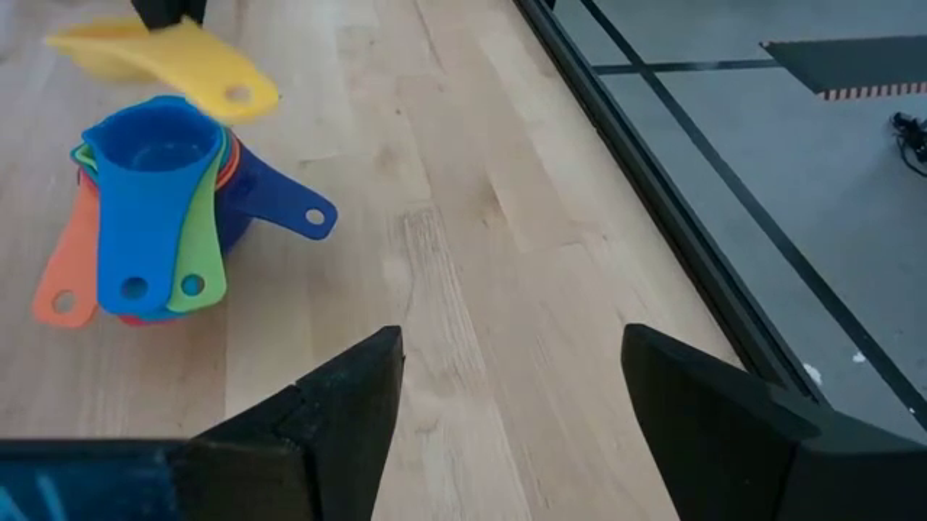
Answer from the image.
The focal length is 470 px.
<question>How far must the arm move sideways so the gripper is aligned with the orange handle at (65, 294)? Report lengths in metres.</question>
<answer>Left: 0.200 m.</answer>
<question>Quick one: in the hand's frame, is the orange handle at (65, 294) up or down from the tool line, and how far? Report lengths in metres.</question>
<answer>Down: 0.035 m.</answer>
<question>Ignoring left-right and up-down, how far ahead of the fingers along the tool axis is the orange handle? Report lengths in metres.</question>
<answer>0.105 m.</answer>
